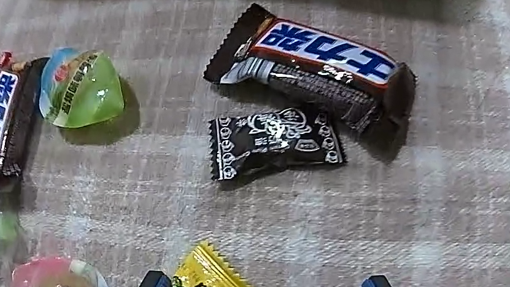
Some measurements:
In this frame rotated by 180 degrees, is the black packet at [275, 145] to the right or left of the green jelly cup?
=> left
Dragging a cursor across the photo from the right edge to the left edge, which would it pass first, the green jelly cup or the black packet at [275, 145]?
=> the black packet
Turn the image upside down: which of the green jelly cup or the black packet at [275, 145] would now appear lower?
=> the green jelly cup
